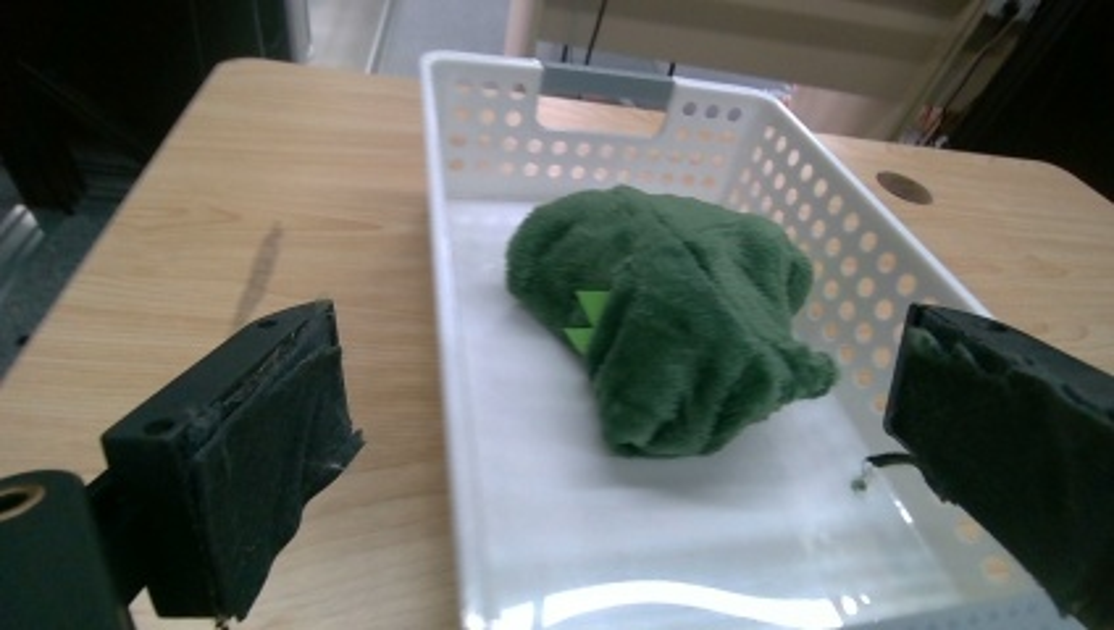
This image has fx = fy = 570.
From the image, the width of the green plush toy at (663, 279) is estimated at 10.7 centimetres.
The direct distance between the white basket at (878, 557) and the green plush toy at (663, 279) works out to 14.1 centimetres.
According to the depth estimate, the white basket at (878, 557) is 22.5 centimetres from the camera.
